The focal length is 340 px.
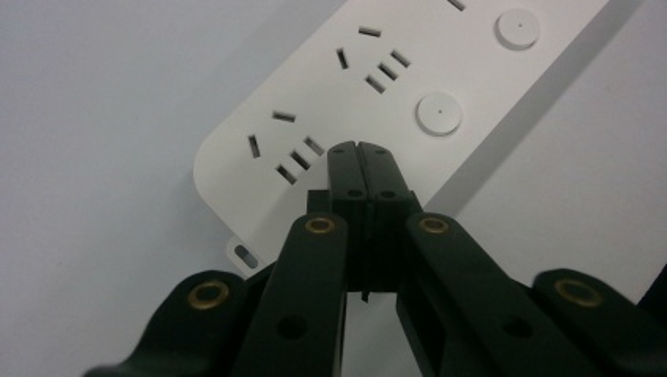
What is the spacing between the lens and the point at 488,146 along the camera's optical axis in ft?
0.465

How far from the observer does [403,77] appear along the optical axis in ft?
0.378

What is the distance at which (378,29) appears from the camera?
4.66 inches

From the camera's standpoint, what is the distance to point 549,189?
13.8 centimetres

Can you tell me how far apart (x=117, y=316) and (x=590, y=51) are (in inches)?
8.93

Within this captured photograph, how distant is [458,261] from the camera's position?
0.063 metres

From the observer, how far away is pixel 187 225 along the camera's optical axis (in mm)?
138

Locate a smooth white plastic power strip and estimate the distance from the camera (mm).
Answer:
(409,101), 114 mm

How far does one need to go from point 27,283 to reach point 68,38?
0.108 metres

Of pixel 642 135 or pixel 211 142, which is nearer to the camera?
pixel 211 142

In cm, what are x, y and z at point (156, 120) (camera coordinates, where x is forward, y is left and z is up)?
(14.6, 7.6, 3.0)

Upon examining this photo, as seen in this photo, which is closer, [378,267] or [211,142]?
[378,267]

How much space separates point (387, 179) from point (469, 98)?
5.0 cm

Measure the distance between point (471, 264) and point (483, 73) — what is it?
79 millimetres

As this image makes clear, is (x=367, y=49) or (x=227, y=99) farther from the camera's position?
(x=227, y=99)

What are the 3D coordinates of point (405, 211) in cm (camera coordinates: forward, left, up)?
(8.0, -1.7, -0.5)

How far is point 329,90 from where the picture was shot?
0.376ft

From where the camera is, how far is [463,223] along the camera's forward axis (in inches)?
5.37
